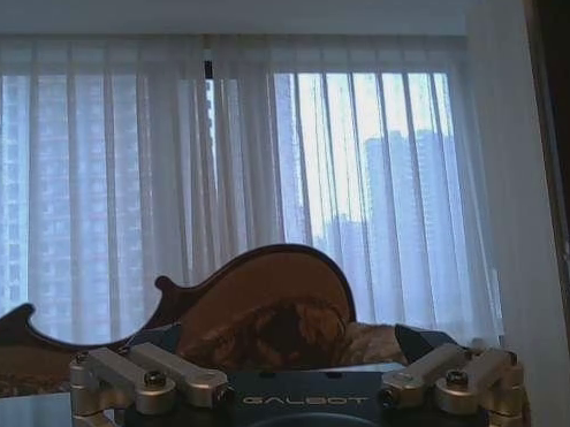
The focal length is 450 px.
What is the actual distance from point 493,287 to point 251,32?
204.9 centimetres

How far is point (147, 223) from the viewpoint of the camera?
244.1cm

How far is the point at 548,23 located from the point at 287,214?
58.99 inches

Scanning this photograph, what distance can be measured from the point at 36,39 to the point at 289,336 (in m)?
2.177

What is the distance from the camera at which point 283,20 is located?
2.370 meters

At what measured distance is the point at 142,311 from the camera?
236.5cm

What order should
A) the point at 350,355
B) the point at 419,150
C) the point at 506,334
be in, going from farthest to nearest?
the point at 419,150 → the point at 506,334 → the point at 350,355

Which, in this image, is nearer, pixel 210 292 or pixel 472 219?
pixel 210 292

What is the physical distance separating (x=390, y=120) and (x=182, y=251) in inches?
58.19

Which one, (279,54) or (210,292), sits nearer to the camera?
(210,292)

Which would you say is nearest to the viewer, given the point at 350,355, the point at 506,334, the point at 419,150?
the point at 350,355

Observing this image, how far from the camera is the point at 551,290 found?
1.867 metres

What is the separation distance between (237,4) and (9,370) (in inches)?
73.50

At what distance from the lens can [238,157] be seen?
8.601 feet

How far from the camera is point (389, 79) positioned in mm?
2840

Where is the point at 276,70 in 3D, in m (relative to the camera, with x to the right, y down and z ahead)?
(-0.051, -0.857, 2.735)

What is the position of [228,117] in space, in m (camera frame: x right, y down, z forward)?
(-0.332, -0.557, 2.642)

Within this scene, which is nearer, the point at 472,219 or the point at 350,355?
the point at 350,355

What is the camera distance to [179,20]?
2292 millimetres

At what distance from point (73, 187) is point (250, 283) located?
3.998ft

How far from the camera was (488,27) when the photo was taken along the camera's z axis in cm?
220.3

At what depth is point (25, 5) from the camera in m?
2.041

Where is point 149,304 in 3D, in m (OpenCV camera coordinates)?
(-0.728, 0.487, 2.367)
